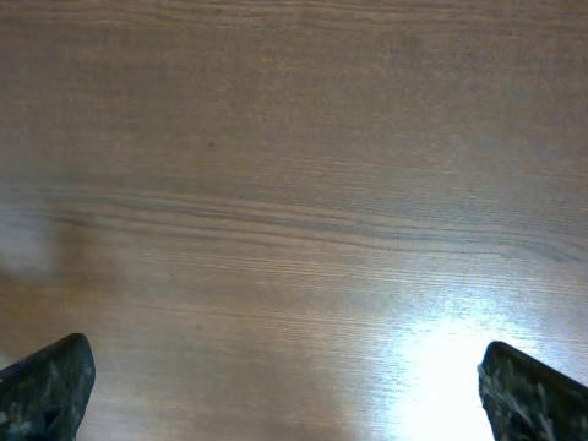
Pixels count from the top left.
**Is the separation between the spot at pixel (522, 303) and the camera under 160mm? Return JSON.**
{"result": false}

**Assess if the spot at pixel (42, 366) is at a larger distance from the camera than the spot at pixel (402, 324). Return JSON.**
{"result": false}

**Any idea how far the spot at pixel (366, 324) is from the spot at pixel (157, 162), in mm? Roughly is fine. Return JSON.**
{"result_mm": 226}

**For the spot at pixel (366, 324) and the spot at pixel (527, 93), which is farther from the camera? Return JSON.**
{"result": "spot at pixel (366, 324)"}

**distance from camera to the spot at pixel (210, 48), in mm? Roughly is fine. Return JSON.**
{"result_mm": 303}

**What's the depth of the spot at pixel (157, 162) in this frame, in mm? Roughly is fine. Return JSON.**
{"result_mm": 325}

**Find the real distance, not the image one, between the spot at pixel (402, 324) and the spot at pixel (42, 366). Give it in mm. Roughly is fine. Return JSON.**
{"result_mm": 317}

